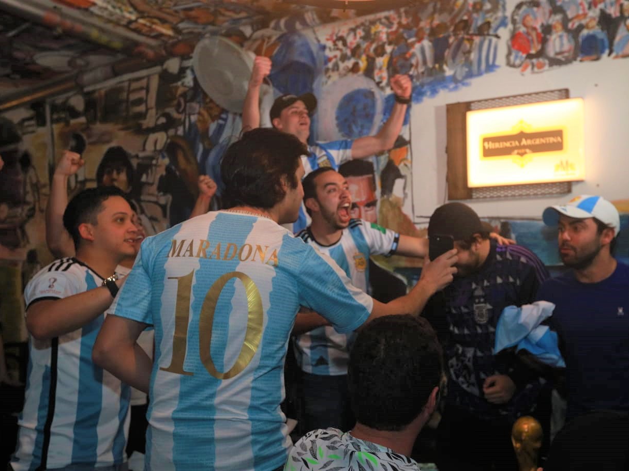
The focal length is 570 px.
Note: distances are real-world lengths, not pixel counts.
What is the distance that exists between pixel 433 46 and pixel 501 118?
0.71 metres

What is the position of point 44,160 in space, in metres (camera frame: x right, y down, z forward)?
(-2.86, -0.80, 6.06)

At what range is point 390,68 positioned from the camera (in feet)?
13.5

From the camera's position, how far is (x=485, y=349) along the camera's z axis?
306cm

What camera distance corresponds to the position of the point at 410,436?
1538 millimetres

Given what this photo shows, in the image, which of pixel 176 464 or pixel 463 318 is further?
pixel 463 318

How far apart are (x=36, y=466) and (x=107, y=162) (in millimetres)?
3805

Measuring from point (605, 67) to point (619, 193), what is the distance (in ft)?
2.55

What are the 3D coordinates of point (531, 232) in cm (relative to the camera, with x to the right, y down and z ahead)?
(140, -2, 362)

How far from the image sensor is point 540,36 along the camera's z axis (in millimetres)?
3564

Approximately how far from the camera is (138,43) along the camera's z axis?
5.03 meters

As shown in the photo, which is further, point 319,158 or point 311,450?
point 319,158

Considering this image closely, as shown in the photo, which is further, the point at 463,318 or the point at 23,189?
the point at 23,189

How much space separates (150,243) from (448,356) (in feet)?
6.69

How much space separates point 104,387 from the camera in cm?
237

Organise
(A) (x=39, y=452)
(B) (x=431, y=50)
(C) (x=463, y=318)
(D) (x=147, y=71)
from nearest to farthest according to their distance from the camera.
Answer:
(A) (x=39, y=452) < (C) (x=463, y=318) < (B) (x=431, y=50) < (D) (x=147, y=71)

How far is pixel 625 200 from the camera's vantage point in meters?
3.34

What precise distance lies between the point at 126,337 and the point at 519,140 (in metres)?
2.83

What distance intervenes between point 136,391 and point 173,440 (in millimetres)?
1993

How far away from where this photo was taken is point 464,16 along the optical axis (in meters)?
3.80

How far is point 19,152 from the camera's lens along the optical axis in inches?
244

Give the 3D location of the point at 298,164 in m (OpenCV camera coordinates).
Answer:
(-0.06, -0.25, 2.01)

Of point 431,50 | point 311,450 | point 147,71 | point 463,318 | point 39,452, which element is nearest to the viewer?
point 311,450
